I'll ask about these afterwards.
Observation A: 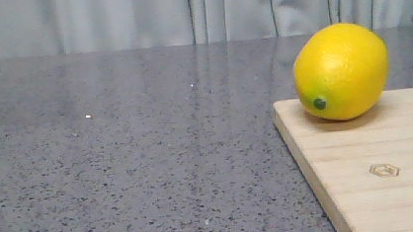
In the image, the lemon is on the right.
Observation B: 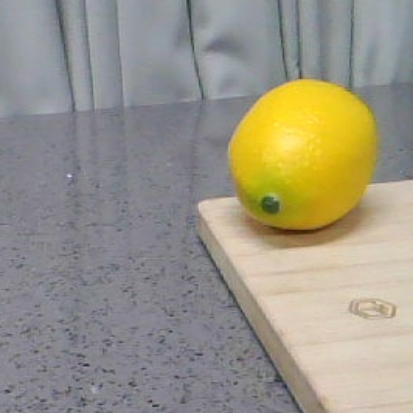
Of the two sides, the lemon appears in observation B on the right.
